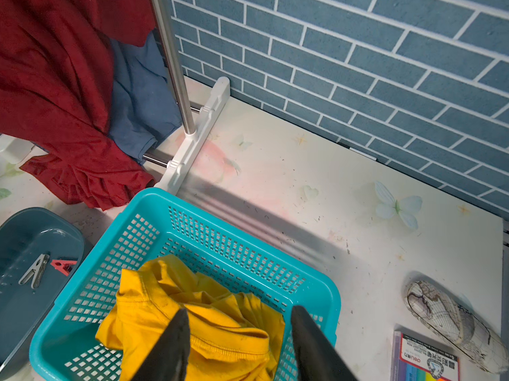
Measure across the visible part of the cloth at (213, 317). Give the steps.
True size ≈ 27.8 cm
Endpoints: (106, 317), (283, 318)
Apparent size = √((283 - 106)² + (318 - 317)²) = 177 px
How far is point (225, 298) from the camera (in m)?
0.352
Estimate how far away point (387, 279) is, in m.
0.430
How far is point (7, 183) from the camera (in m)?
0.494
